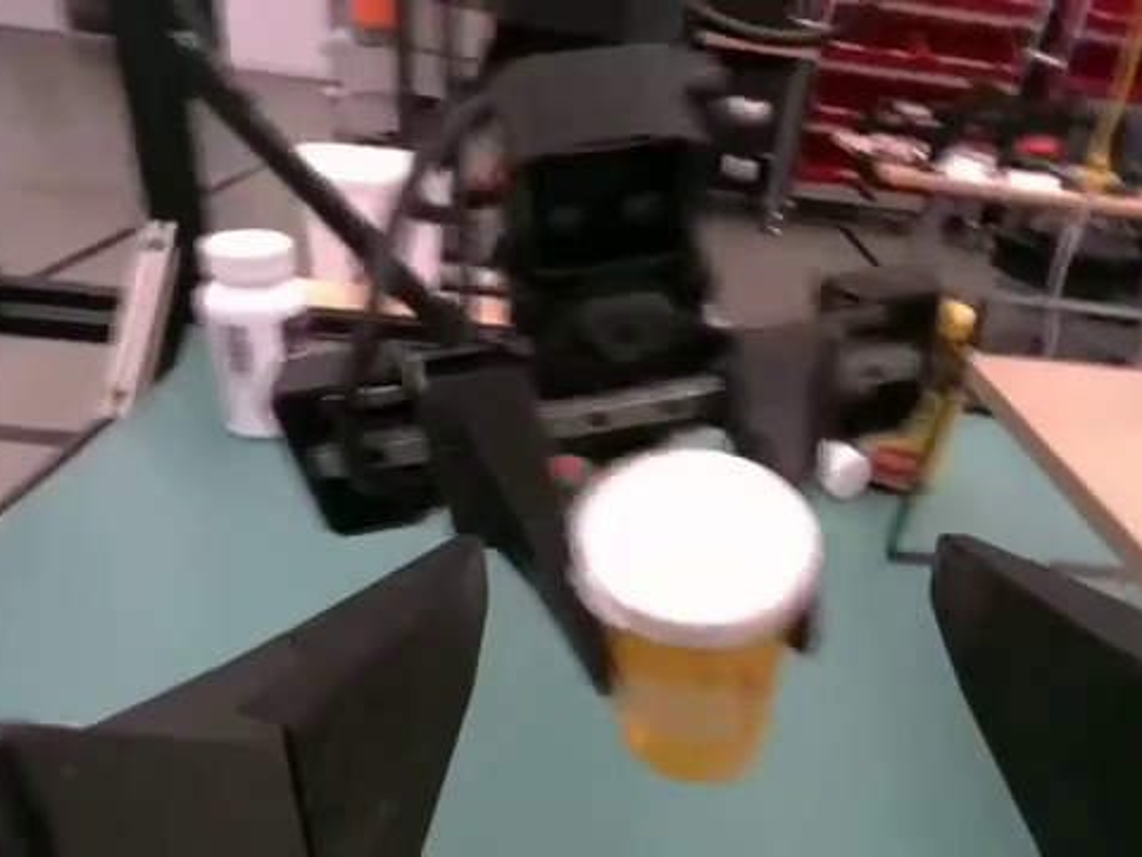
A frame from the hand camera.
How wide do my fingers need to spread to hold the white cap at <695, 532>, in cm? Approximately 4.8 centimeters
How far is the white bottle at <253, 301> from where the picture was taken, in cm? Approximately 48.0 centimeters
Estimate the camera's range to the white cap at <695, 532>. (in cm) Approximately 15.2 centimeters
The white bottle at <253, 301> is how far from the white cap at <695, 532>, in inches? Approximately 16.7 inches
